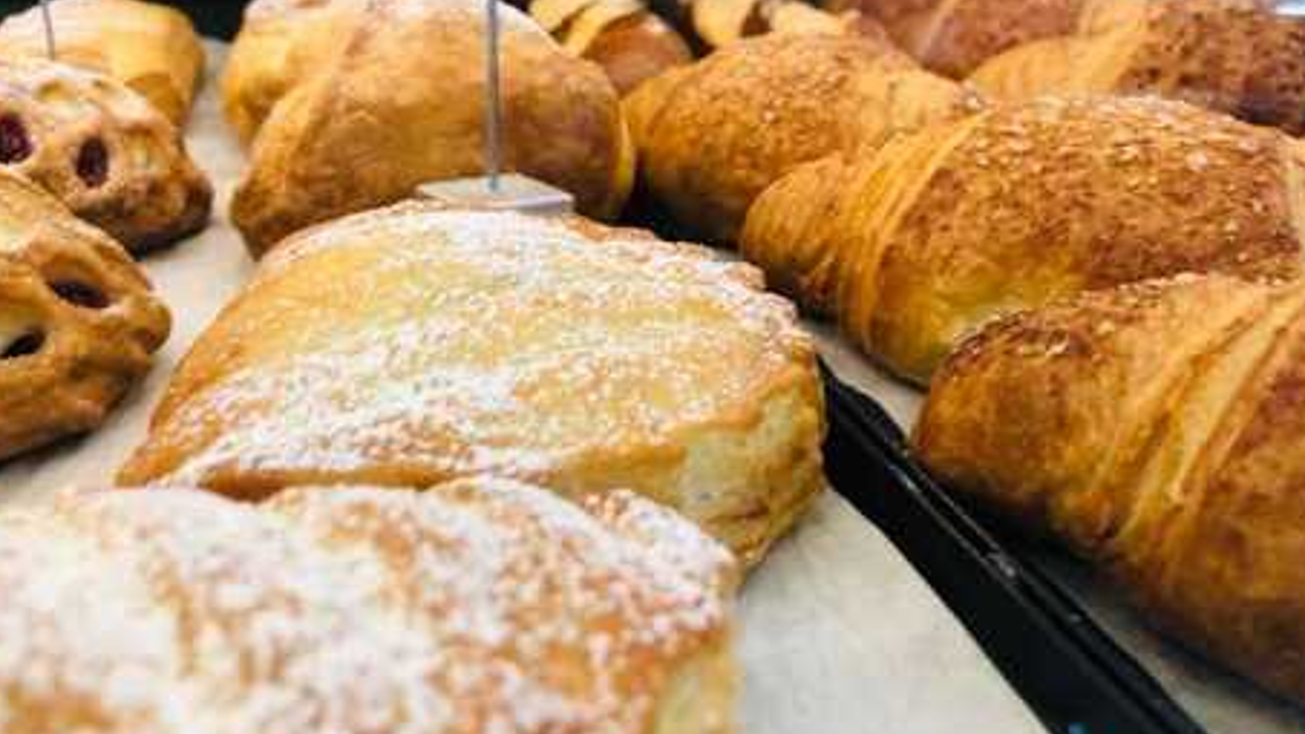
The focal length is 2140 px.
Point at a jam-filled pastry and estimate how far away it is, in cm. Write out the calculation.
Location: (502, 372)
Endpoints: (185, 361), (819, 384)
Size in pixels = √((819 − 185)² + (384 − 361)²) = 634 px
True size ≈ 12.1 cm
Depth = focal length × true size ÷ size in pixels = 2140 × 12.1 ÷ 634 = 40.8 cm
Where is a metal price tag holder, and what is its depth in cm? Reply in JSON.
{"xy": [494, 105], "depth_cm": 52.1}
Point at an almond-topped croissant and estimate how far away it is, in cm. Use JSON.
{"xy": [1199, 59], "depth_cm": 57.1}
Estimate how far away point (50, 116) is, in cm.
54.9
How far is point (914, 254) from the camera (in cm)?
48.6
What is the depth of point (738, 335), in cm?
42.3
